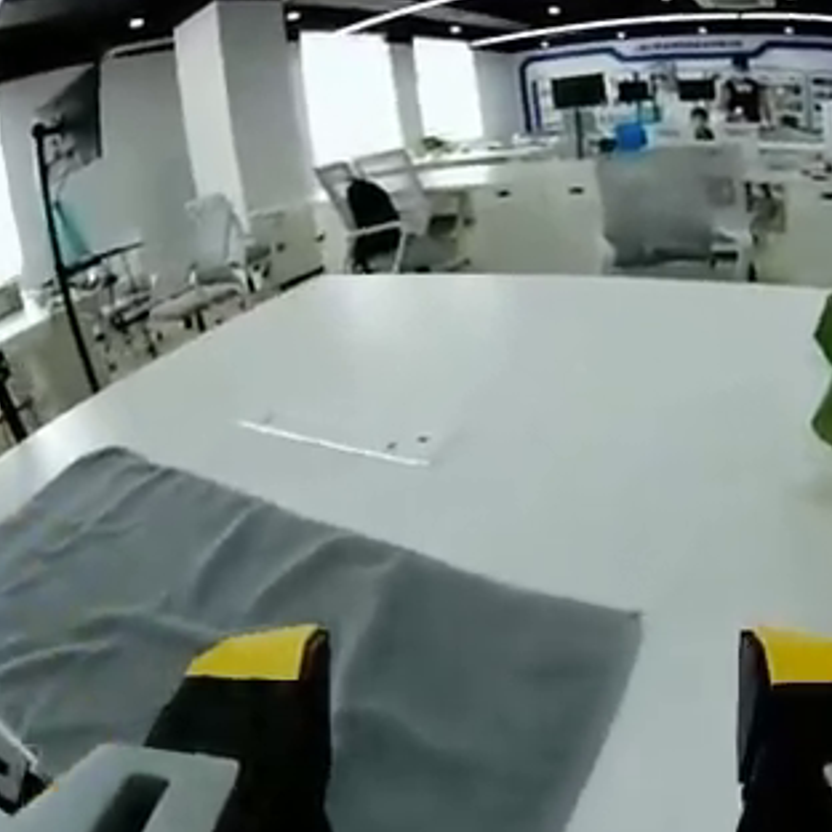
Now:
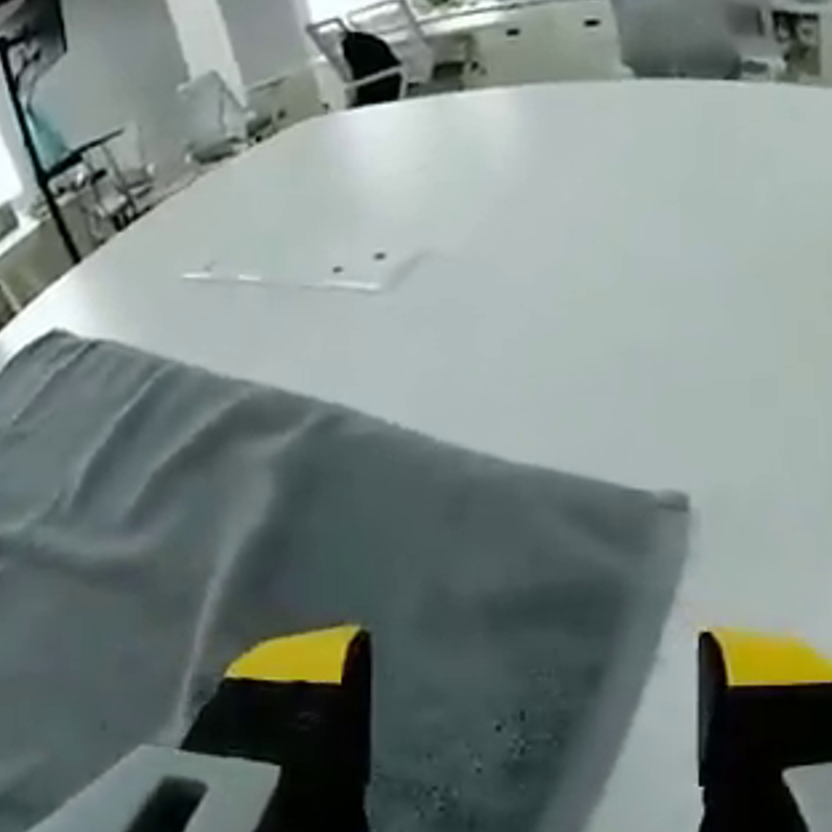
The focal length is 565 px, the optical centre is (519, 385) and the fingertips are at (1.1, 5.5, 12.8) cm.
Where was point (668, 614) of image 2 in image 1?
[621, 699]
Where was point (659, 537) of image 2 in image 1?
[619, 643]
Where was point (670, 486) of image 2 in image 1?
[629, 606]
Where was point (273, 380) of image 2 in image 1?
[348, 524]
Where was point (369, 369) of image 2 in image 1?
[427, 526]
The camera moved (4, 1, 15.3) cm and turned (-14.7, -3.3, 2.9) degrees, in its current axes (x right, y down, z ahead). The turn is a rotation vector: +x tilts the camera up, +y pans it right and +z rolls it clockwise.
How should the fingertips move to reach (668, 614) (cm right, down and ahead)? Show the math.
Match in image 1: (621, 699)
Lens distortion: too large to triangulate
Depth by eye ≈ 17.2 cm
Right of the camera ≈ 4.9 cm
Down from the camera ≈ 7.6 cm
From the fingertips = (right, down, depth) - fingertips = (4.9, 7.6, 17.2) - (1.1, 5.5, 12.8) = (3.8, 2.1, 4.4) cm
Would closing now pinch that exact spot? no
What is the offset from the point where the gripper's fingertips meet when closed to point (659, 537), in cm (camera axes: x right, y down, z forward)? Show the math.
Match in image 1: (619, 643)
Lens distortion: too large to triangulate
Depth by eye ≈ 19.6 cm
Right of the camera ≈ 5.1 cm
Down from the camera ≈ 5.5 cm
From the fingertips = (right, down, depth) - fingertips = (5.1, 5.5, 19.6) - (1.1, 5.5, 12.8) = (4.0, 0.0, 6.8) cm
Would closing now pinch that exact spot? no
